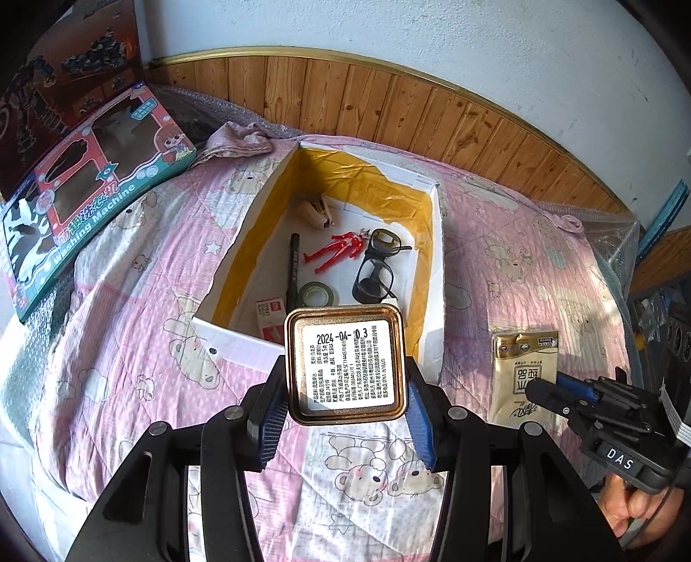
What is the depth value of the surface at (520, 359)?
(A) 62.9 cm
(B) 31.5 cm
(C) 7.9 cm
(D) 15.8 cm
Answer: D
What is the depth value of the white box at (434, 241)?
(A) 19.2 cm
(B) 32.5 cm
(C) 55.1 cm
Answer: B
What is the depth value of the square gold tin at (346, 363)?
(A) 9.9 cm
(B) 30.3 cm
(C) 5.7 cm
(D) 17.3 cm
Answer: A
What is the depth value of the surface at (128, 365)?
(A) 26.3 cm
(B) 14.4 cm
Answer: A
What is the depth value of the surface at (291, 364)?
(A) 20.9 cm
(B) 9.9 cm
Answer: B
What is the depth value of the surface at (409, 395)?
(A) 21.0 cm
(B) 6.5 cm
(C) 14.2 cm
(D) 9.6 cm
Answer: D
